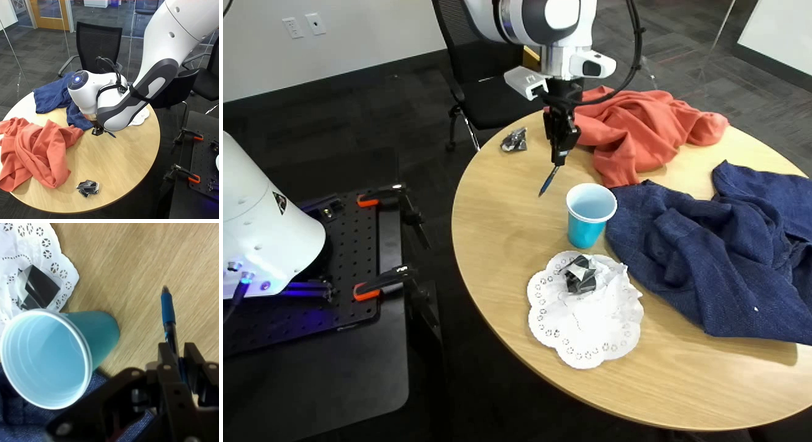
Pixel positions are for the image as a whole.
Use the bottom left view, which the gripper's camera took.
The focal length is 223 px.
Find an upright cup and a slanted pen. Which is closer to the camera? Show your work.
Upright cup: pixel (59, 358), depth ≈ 28.0 cm
Slanted pen: pixel (168, 309), depth ≈ 19.2 cm
Comparison: 19.2 < 28.0
Closer to the camera: slanted pen
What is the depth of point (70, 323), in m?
0.195
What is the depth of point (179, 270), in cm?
27.4
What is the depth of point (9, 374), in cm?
22.4
